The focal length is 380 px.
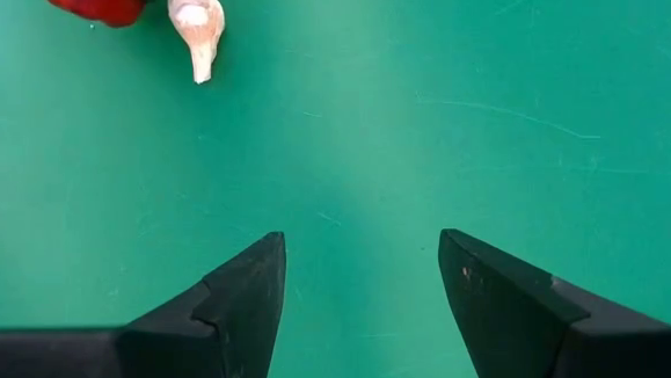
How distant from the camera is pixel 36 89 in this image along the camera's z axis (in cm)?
29.7

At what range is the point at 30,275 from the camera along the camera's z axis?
0.935 ft

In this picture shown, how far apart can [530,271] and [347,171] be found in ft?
0.728

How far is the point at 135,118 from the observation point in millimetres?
296

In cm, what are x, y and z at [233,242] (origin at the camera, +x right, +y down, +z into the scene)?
(-8.0, 4.2, 29.0)

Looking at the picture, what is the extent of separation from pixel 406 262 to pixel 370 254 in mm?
28

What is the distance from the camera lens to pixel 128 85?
0.298 m

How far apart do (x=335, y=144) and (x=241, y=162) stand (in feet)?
0.251

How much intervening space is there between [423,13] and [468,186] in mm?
146

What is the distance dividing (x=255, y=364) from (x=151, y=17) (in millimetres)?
320

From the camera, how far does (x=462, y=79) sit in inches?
11.96

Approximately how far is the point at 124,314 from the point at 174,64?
205 mm

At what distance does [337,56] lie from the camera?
11.95 inches

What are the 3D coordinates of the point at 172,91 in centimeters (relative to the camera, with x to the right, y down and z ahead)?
(-13.4, -8.0, 29.9)

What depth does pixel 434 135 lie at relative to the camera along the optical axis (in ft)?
0.984

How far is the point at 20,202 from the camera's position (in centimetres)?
28.9

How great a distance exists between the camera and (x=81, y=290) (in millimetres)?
285

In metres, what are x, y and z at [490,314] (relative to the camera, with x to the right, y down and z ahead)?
(0.032, 0.026, 0.079)
